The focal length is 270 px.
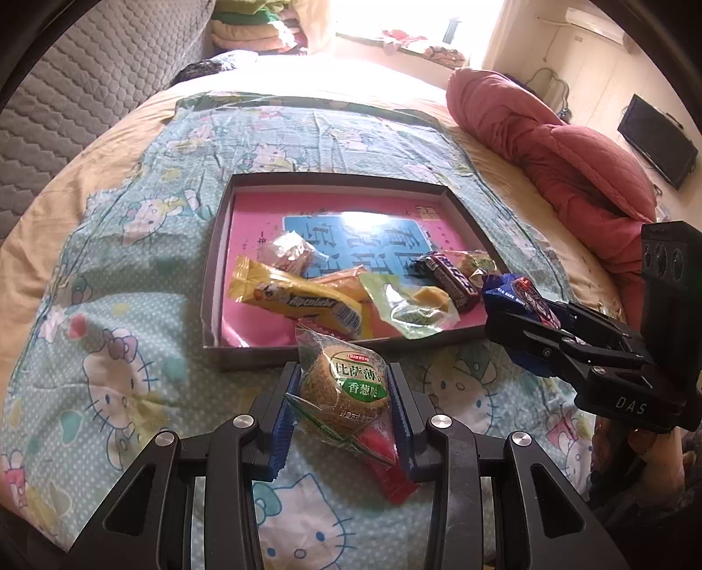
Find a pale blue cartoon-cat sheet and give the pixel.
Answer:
[110,307]

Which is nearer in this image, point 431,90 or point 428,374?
point 428,374

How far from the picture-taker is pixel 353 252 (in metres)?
0.274

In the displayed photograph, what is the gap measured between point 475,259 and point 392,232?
0.101 m

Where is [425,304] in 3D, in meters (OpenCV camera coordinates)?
(0.066, 0.003, 0.218)

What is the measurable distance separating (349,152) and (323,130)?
99 mm

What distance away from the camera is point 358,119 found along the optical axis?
1.701 feet

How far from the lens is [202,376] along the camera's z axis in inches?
6.50

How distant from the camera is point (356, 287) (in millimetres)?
223

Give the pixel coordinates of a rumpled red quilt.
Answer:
[571, 162]

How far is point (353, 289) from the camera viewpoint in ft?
0.727

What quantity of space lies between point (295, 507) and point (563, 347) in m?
0.180

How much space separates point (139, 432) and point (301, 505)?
0.394ft

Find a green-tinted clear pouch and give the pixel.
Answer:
(408, 307)

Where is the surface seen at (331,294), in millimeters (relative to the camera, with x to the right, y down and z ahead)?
(-10, -5, 192)

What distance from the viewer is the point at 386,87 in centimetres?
81.2

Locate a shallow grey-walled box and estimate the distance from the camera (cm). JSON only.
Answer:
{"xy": [215, 263], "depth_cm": 21.3}

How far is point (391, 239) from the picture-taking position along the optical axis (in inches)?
11.80

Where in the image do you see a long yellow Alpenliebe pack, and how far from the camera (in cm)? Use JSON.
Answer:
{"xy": [299, 303], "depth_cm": 18.3}

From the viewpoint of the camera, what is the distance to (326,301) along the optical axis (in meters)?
0.189

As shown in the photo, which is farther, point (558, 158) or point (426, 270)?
point (558, 158)

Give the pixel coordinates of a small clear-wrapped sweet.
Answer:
(292,254)

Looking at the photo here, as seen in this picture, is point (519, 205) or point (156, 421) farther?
point (519, 205)
